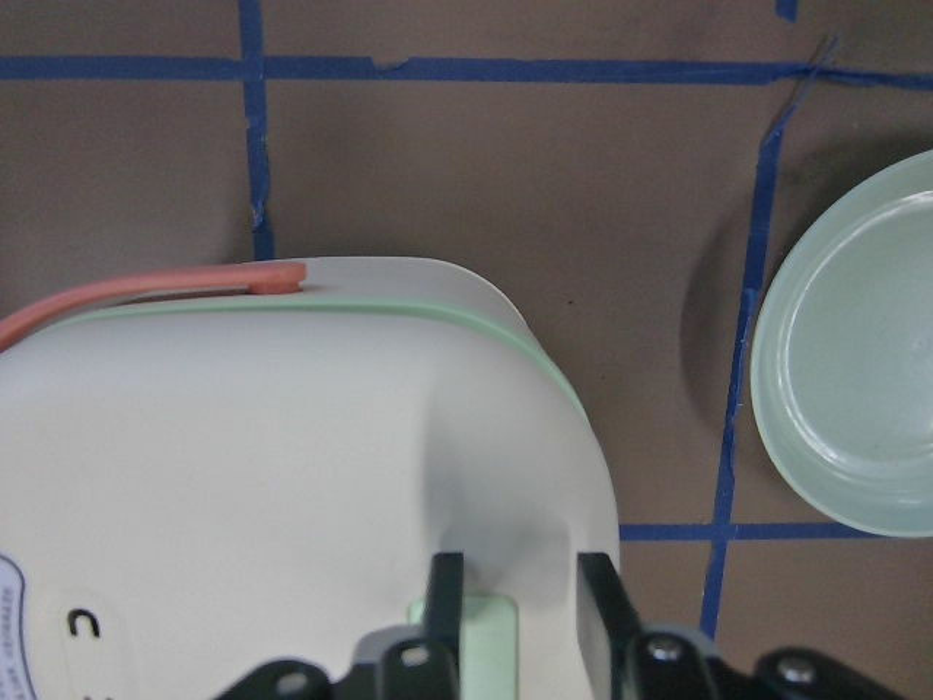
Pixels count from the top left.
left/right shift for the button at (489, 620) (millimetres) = 7 left
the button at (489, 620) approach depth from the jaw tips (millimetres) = 7
